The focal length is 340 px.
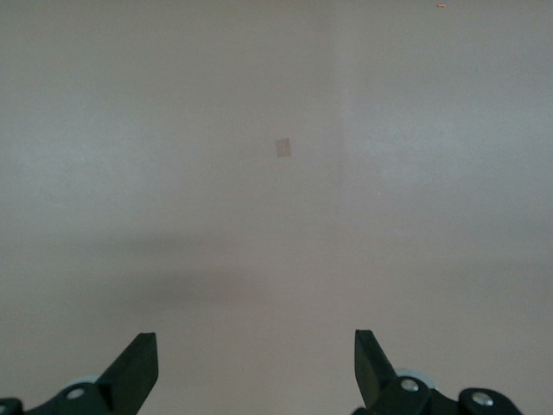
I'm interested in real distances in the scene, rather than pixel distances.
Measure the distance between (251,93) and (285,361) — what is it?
18.32 inches

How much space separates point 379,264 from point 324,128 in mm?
250

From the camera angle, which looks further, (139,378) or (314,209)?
(314,209)

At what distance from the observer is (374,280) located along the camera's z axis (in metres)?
0.577

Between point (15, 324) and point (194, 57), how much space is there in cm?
56.2

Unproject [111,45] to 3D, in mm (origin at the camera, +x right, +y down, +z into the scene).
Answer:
(-275, -273, 546)

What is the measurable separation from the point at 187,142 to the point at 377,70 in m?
0.336

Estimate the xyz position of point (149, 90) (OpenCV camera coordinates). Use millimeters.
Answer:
(-214, -200, 552)

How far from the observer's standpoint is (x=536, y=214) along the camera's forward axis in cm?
56.5

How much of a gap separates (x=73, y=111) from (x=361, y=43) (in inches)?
19.32

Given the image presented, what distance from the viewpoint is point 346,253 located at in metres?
0.573

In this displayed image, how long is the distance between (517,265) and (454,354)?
0.620 feet

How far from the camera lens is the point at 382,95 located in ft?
1.806

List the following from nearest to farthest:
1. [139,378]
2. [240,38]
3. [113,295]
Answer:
[139,378]
[240,38]
[113,295]

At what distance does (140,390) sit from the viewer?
0.435 feet

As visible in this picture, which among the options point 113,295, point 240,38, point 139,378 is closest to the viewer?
point 139,378

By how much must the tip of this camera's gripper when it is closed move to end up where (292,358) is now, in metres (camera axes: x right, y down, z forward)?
(0.034, 0.198, 0.426)

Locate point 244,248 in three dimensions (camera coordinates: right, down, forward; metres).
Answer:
(-0.060, 0.064, 0.574)

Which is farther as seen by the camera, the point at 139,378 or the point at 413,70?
the point at 413,70

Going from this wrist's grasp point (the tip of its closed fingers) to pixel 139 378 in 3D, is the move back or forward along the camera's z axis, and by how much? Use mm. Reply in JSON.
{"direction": "back", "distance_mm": 33}

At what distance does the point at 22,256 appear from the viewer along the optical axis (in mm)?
578

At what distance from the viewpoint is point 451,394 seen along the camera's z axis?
0.594m

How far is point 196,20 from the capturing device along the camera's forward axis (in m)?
0.542

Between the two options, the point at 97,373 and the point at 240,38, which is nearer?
the point at 240,38

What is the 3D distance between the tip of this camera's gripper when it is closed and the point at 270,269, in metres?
0.414

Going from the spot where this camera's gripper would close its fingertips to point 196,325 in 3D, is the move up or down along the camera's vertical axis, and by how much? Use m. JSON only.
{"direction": "down", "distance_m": 0.138}

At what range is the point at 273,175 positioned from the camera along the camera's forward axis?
56.3cm
